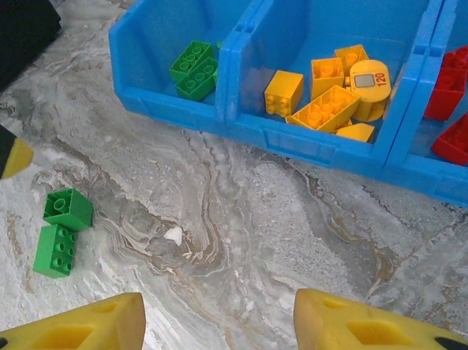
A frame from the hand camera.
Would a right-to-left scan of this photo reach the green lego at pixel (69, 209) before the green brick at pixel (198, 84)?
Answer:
no
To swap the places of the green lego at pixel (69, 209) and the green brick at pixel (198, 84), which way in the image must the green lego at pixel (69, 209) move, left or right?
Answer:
right
